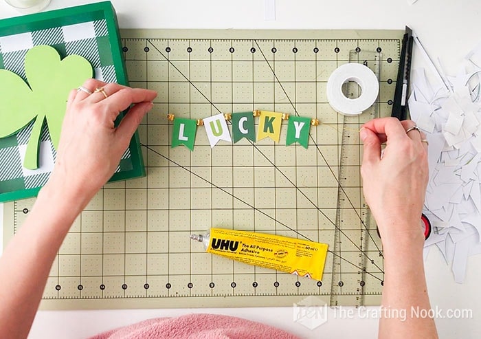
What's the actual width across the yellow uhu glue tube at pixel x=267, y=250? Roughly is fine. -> 37 millimeters.
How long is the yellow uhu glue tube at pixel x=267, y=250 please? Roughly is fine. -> 157 millimeters.
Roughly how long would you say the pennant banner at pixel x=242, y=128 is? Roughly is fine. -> 169 millimeters.
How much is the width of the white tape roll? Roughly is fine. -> 61 millimeters.
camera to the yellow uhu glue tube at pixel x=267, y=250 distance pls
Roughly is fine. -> 771 millimeters.
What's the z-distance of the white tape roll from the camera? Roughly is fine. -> 766 millimeters.
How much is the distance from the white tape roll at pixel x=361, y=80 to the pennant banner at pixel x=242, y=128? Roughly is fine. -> 145 millimeters.
